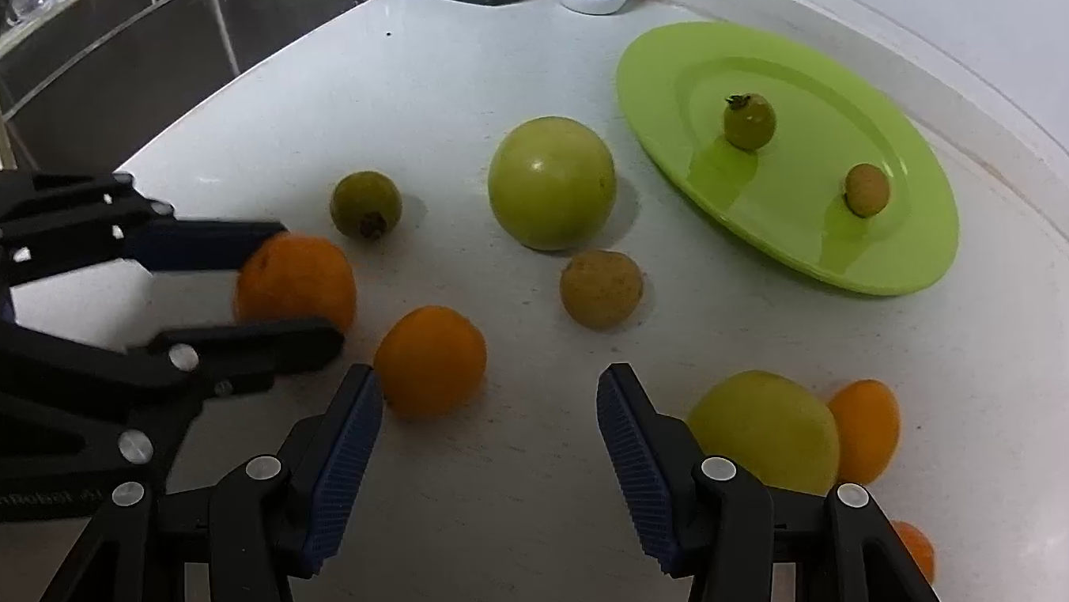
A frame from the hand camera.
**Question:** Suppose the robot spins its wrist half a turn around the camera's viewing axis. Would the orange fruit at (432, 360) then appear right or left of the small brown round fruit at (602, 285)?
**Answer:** Right.

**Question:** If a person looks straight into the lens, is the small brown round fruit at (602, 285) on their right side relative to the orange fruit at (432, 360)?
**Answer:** No.

